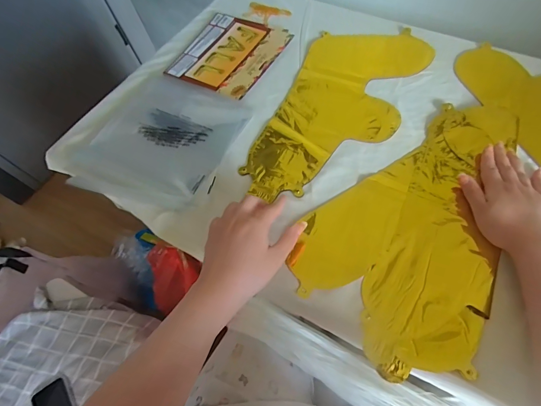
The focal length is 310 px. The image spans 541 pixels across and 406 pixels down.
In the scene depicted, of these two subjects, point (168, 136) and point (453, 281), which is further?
point (168, 136)

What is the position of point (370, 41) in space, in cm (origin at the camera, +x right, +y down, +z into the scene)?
(19.4, -30.8, 59.9)

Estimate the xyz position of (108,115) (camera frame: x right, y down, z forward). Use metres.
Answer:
(-0.273, -0.149, 0.581)

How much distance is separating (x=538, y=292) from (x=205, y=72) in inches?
23.61

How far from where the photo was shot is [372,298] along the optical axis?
1.193 ft

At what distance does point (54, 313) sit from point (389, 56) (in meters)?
0.90

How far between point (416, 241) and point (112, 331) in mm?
677

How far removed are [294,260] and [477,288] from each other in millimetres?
223

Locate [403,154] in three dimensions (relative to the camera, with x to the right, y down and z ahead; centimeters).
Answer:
(20.4, -7.3, 46.2)

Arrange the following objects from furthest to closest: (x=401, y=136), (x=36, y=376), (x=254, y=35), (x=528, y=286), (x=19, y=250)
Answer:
1. (x=19, y=250)
2. (x=36, y=376)
3. (x=254, y=35)
4. (x=401, y=136)
5. (x=528, y=286)

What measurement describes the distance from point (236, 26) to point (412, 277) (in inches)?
22.92

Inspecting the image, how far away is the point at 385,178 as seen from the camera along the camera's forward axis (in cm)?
44.8

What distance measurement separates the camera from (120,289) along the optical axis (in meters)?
1.13

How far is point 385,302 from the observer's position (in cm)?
35.8

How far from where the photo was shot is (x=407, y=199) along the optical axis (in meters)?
0.42

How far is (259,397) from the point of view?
0.51m

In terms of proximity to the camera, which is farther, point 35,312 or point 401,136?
point 35,312

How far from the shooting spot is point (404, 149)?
0.47m

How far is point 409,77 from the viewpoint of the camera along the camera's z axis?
1.767ft

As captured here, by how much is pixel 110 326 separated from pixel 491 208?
2.560 ft

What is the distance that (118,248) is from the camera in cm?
110.7

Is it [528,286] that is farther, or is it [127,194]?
[127,194]

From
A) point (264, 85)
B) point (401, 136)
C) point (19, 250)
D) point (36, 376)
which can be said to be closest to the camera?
point (401, 136)
